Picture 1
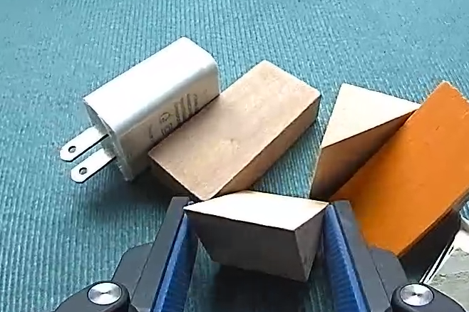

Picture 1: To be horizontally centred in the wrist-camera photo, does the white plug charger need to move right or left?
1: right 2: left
1
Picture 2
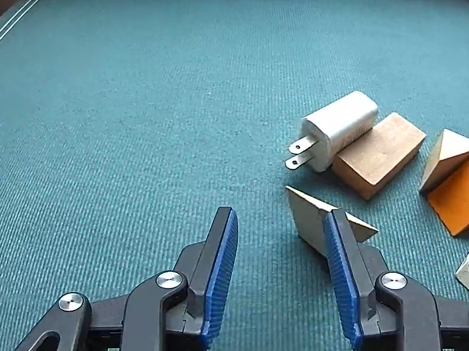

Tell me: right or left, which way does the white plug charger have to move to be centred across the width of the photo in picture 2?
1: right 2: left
2
